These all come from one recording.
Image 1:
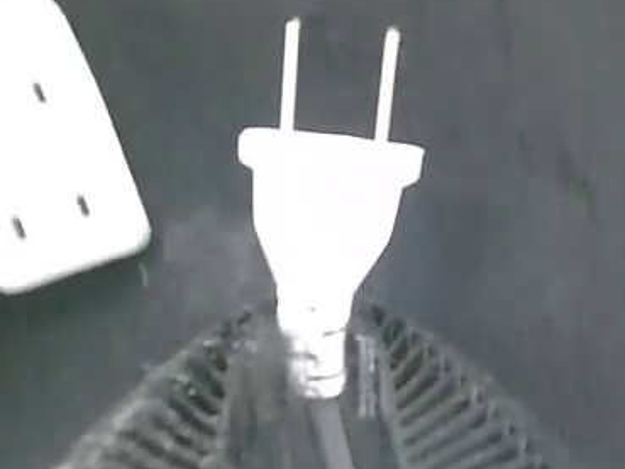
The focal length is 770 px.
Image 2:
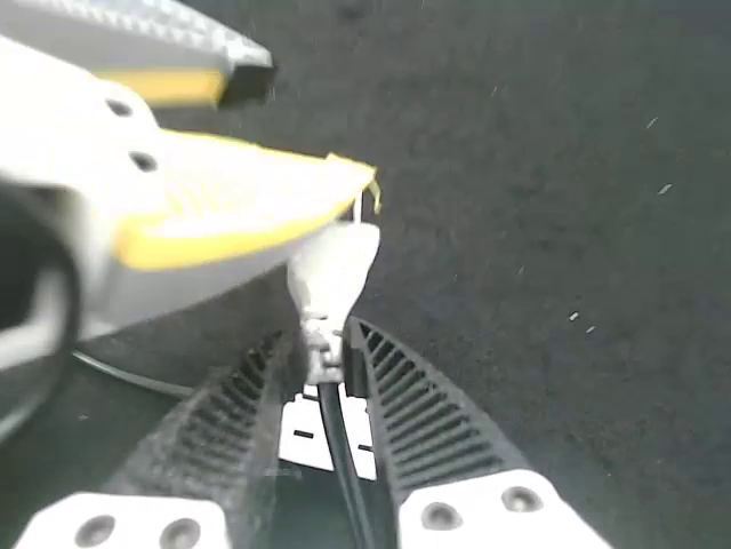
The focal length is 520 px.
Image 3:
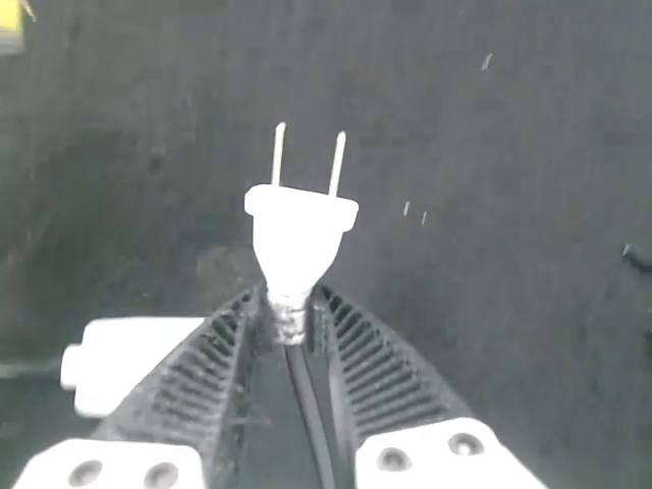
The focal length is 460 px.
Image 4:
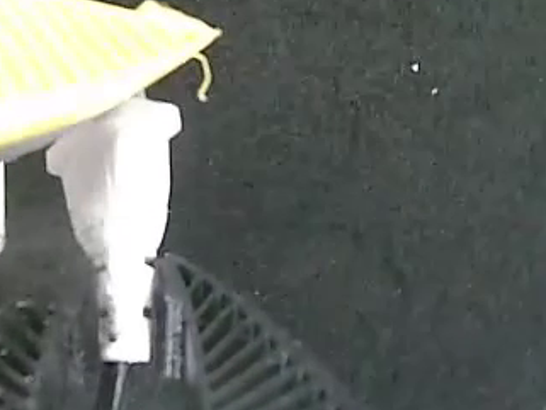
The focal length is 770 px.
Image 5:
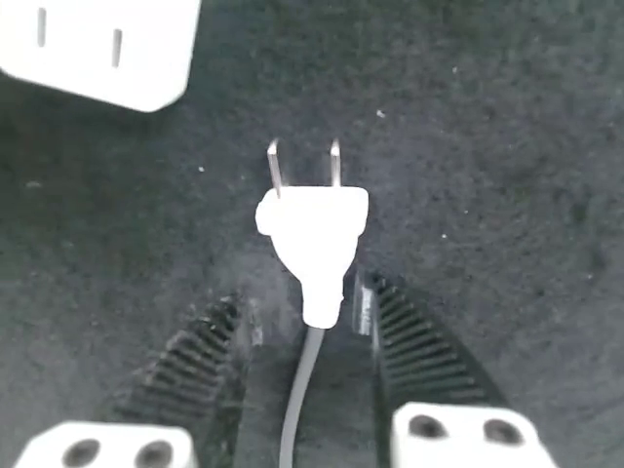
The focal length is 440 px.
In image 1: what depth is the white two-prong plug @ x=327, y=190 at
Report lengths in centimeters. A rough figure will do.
11

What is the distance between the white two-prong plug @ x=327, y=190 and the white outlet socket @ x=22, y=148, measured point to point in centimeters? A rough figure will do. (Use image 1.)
7

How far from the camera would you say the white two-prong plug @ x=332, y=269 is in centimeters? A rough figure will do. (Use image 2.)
13

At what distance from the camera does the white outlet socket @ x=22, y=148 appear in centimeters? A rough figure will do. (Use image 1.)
15

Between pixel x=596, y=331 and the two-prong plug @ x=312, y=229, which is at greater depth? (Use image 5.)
pixel x=596, y=331

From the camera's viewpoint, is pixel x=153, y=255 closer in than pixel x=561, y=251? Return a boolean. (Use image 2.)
true

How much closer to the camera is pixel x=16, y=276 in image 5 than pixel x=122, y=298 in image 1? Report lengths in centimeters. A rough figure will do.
6

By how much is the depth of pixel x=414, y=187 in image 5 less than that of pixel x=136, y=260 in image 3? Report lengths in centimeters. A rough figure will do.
8

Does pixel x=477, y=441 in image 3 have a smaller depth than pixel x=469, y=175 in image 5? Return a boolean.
true

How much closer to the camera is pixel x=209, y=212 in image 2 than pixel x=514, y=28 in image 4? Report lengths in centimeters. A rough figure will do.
14

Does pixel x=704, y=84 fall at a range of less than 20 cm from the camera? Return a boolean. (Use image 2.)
false

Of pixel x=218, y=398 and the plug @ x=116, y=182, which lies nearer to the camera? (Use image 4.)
pixel x=218, y=398

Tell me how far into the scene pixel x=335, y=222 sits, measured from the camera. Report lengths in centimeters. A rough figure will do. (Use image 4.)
22

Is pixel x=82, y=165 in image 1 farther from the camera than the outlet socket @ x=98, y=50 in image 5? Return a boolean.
true

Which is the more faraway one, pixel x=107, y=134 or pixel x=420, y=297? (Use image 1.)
pixel x=420, y=297

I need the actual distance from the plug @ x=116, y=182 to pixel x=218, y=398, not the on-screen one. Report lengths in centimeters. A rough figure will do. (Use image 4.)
4

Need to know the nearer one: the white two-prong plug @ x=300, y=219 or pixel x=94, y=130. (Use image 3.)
white two-prong plug @ x=300, y=219

